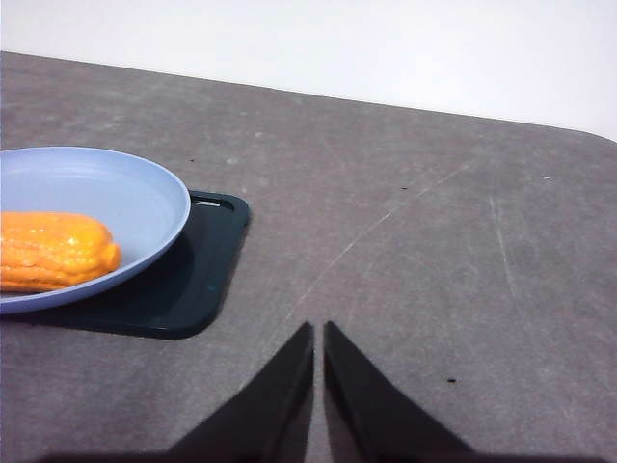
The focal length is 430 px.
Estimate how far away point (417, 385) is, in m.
0.257
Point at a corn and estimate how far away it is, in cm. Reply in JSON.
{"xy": [53, 251], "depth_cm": 24.1}
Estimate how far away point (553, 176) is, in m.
0.547
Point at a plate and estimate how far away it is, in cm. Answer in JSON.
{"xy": [116, 193], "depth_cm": 36.9}
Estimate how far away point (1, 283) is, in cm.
24.2
